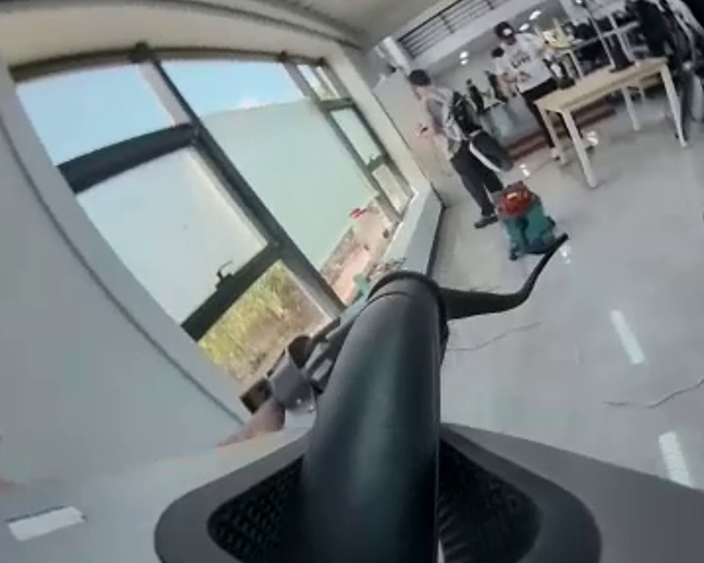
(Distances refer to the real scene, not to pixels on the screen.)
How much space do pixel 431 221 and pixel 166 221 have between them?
2625 millimetres

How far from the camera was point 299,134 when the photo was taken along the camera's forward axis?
2418 mm

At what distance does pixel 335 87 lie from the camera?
11.119 feet

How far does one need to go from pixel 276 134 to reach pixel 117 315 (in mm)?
1875

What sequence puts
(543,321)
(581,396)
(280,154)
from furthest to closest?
(280,154) > (543,321) > (581,396)

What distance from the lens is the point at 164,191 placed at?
1289 mm

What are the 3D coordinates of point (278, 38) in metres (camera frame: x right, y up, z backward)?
(-0.711, 2.213, -2.254)

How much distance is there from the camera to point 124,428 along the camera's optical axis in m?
0.659

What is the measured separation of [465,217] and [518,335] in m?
2.092

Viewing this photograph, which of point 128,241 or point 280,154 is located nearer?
point 128,241

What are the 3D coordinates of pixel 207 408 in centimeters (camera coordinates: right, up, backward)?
(-46.2, -40.0, -86.4)

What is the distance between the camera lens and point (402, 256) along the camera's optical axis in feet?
7.572

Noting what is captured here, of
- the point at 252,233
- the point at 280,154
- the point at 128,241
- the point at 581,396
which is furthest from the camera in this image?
the point at 280,154

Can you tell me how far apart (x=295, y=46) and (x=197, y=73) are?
142.3cm

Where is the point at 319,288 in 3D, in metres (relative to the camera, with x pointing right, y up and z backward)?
(-0.202, -0.044, -1.841)

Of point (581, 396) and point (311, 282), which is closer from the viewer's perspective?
point (581, 396)

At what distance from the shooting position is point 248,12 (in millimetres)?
1789

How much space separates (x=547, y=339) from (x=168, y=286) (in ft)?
5.733

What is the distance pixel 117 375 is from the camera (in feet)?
2.294

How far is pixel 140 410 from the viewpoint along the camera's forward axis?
28.03 inches

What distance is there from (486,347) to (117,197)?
1.929 meters

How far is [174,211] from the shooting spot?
4.275 ft

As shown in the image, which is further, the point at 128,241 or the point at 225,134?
the point at 225,134
